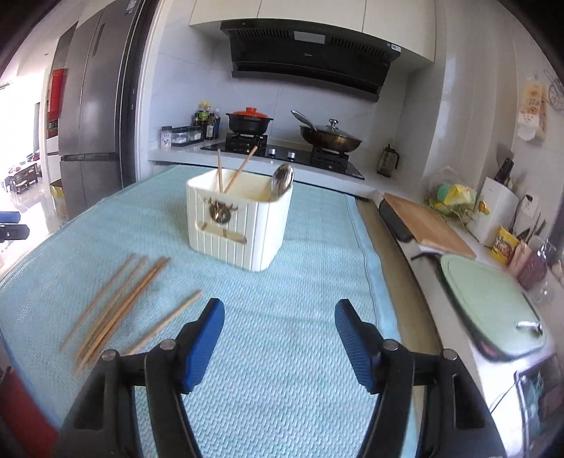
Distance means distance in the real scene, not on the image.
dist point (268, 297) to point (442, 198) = 31.3 in
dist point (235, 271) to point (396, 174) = 43.4 in
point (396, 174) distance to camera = 41.2 in
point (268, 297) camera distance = 12.5 in
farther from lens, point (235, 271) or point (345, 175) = point (345, 175)
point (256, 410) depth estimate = 6.8 in
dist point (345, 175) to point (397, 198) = 10.7 in
